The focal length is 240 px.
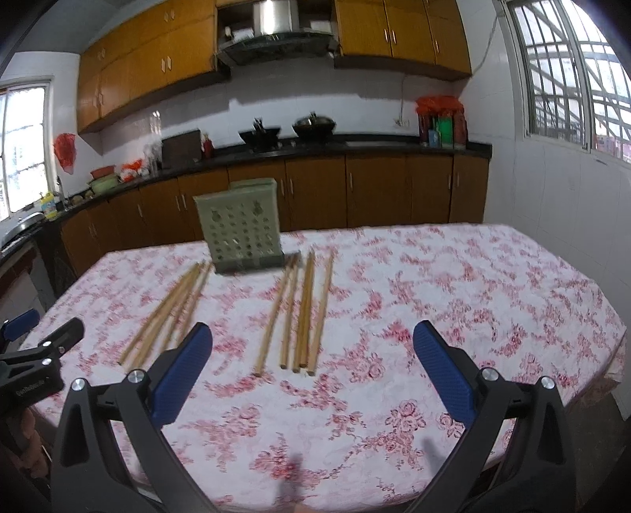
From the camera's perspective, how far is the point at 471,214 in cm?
158.8

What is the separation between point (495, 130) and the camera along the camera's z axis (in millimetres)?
1228

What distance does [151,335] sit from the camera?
0.879ft

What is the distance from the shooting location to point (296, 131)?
1557mm

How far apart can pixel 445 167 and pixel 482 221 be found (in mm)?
588

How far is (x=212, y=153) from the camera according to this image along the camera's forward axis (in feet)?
5.90

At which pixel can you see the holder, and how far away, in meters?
[240, 225], 0.373 meters

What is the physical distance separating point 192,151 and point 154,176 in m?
0.49

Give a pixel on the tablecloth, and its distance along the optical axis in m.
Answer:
(473, 296), 0.298 m

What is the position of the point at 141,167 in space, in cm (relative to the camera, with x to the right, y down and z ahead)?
(-163.4, -84.7, 174.9)

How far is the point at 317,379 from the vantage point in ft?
0.71

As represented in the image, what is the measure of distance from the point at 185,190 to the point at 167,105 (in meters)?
1.05

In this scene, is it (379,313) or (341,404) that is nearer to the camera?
(341,404)

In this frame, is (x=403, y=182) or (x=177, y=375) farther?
(x=403, y=182)

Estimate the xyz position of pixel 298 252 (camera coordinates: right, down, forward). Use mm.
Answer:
(-29, -9, 460)

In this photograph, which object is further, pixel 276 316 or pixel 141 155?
pixel 141 155

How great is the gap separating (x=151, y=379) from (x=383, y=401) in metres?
0.19

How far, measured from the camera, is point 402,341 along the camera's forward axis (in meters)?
0.25

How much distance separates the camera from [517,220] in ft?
3.98
